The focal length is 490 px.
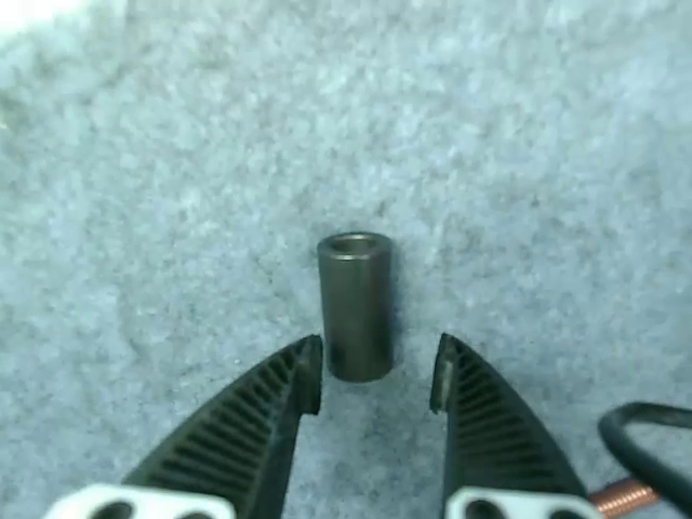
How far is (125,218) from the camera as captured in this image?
0.407ft

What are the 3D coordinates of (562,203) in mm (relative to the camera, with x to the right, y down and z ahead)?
(48, -13, 116)

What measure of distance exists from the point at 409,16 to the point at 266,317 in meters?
0.081

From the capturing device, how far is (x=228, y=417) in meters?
0.090

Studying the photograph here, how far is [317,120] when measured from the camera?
112mm

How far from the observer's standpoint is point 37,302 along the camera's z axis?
135 millimetres

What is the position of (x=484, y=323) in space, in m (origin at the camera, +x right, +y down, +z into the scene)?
(0.034, 0.017, 0.130)

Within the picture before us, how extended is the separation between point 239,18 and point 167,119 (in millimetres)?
28

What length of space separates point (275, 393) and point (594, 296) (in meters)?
0.083

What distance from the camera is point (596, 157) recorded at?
0.111 m

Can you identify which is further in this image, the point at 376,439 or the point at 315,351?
the point at 376,439

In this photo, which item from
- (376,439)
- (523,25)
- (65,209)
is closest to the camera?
(523,25)

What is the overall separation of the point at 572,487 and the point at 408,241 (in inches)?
2.47

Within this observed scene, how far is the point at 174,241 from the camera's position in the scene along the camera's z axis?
0.126 metres

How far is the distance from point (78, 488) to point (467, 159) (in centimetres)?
16.3

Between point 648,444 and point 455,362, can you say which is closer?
point 455,362

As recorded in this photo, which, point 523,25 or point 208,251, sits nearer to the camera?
point 523,25

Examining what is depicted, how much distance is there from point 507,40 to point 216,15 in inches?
2.44

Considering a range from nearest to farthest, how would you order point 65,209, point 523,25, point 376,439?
point 523,25 → point 65,209 → point 376,439

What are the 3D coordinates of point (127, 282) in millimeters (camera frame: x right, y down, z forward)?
(-62, 6, 131)

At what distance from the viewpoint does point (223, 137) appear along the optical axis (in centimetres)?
11.5

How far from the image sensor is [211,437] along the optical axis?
0.084 meters

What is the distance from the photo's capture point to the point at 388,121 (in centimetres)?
11.1
